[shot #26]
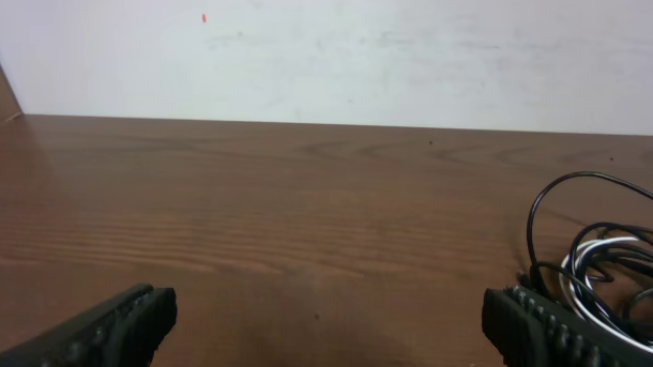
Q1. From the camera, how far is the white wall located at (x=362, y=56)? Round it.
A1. approximately 55 cm

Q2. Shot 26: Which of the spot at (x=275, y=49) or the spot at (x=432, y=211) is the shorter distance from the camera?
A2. the spot at (x=432, y=211)

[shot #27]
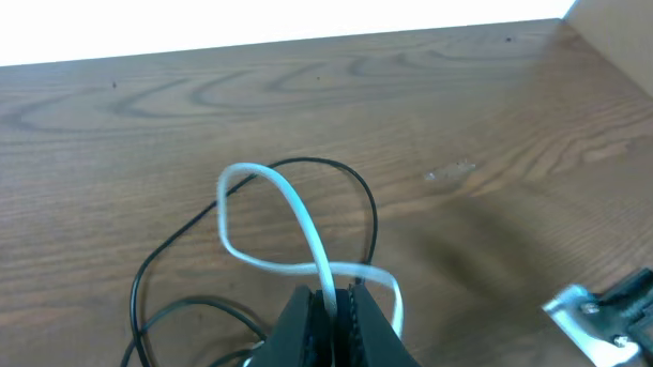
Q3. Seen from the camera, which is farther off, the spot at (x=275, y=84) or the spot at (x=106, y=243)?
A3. the spot at (x=275, y=84)

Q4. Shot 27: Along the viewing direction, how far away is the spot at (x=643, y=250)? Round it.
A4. approximately 43 cm

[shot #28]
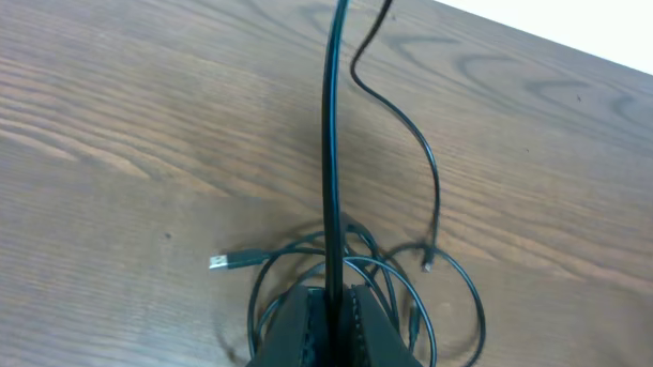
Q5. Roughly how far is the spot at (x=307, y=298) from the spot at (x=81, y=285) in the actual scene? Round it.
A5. approximately 26 cm

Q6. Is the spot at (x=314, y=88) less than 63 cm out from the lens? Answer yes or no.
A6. yes

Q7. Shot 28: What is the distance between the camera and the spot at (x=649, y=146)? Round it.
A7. approximately 46 cm

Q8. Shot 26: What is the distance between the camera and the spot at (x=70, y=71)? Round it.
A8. approximately 57 cm

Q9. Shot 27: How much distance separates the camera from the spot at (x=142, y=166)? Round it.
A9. approximately 39 cm

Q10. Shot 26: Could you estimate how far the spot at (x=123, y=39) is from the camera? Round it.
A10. approximately 54 cm

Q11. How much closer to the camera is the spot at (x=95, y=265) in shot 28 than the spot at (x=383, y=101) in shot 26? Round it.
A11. 32 cm

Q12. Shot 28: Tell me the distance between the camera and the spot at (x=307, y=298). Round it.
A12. approximately 8 cm

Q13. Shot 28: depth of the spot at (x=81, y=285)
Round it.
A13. approximately 26 cm

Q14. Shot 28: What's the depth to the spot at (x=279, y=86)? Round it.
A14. approximately 37 cm

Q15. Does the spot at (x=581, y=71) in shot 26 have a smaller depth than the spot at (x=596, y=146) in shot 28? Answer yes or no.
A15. no

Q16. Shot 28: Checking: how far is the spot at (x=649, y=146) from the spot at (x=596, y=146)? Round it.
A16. approximately 9 cm

